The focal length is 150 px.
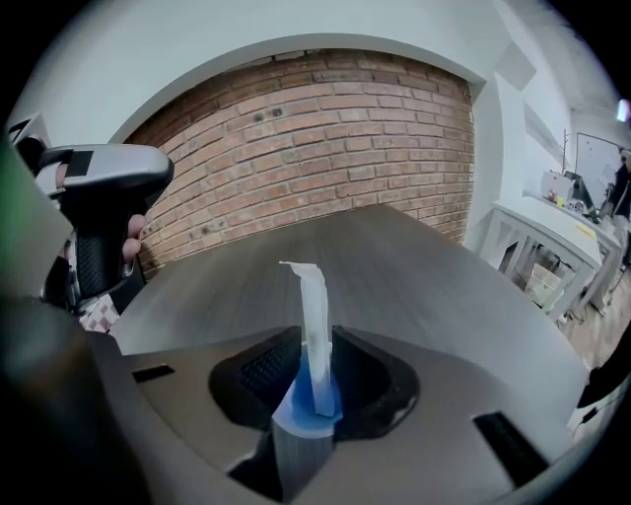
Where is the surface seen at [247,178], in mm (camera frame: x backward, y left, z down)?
(-510, 260, -292)

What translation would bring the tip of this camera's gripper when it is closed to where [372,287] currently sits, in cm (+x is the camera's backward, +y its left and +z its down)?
(-14.5, -10.8, 0.7)

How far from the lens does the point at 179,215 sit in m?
0.530

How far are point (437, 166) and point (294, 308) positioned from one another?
0.872m

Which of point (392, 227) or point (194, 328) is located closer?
point (194, 328)

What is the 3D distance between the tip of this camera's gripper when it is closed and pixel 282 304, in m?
0.171

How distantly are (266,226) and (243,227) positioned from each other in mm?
105

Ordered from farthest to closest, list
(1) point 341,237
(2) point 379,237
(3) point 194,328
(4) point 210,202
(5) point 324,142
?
(4) point 210,202, (5) point 324,142, (1) point 341,237, (2) point 379,237, (3) point 194,328

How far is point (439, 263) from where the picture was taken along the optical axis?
0.825 feet

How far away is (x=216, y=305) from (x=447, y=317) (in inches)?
17.06

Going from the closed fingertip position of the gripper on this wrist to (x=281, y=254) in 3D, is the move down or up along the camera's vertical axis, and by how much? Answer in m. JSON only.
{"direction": "up", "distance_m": 0.049}

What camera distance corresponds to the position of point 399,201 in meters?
0.622

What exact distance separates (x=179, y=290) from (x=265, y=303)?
35.1 cm

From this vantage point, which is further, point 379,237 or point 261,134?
point 261,134

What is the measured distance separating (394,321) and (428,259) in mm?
171

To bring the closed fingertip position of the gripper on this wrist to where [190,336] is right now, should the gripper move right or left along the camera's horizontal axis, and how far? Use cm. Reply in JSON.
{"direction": "left", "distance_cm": 24.1}

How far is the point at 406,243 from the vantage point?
0.338 meters

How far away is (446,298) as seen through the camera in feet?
0.615

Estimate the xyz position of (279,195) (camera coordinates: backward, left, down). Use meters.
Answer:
(-0.560, 0.142, -0.230)

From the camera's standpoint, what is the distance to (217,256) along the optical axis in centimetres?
51.7

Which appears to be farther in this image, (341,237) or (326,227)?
(326,227)

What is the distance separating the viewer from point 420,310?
0.188 metres

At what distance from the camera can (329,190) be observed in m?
0.572

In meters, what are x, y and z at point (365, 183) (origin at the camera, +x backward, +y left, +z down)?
(-0.571, -0.208, -0.291)

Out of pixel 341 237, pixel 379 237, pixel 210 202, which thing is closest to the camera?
pixel 379 237

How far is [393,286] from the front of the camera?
240 millimetres

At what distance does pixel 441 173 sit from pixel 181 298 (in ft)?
3.845
